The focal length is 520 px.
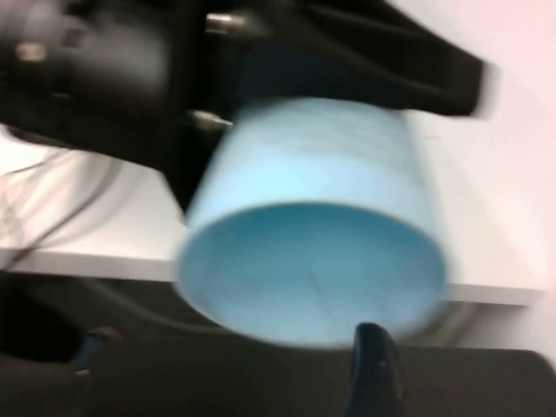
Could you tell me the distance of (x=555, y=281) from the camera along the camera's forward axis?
74.9cm

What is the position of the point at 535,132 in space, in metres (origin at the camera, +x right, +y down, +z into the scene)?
(0.371, -0.116, 0.743)

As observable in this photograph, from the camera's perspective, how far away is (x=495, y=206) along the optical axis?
2.671 feet

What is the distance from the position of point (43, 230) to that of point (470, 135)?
64.5 cm

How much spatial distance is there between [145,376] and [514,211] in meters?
0.574

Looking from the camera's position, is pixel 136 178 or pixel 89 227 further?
pixel 136 178

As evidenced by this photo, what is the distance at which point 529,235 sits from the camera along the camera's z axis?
77.5 cm

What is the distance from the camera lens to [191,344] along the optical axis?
59.3cm

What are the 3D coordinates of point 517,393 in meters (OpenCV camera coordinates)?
(0.302, 0.221, 0.651)

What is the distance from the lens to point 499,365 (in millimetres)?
683

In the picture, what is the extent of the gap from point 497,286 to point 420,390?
8.53 inches

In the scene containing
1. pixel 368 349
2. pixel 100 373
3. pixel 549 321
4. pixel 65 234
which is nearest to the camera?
pixel 368 349

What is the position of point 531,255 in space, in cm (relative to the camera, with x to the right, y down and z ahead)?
(38.2, 6.0, 77.8)

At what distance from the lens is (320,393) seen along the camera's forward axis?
0.575 meters

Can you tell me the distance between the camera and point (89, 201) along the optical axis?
0.693m

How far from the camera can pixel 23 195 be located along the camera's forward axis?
0.681 metres

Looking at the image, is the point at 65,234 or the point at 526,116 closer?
the point at 65,234

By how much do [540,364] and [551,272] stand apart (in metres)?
0.134

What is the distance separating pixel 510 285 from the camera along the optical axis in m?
0.751

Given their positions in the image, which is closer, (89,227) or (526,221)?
(89,227)

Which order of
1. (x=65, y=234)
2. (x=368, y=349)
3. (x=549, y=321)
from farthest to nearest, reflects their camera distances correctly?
(x=549, y=321)
(x=65, y=234)
(x=368, y=349)

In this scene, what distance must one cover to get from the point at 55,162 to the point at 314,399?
0.479m

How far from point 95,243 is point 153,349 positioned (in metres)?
0.155
